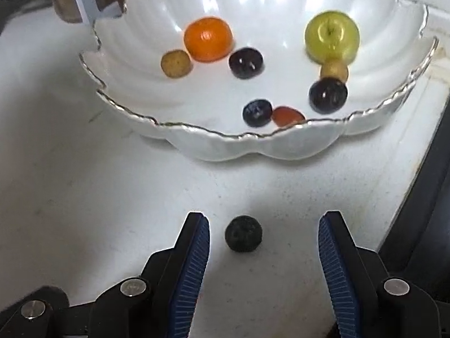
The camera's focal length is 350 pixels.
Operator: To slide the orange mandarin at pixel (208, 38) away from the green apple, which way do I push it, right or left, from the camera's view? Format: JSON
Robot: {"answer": "left"}
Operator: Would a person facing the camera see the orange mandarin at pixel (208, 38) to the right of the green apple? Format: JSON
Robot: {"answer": "yes"}
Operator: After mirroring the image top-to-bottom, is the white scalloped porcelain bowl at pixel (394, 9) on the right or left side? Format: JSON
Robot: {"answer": "right"}
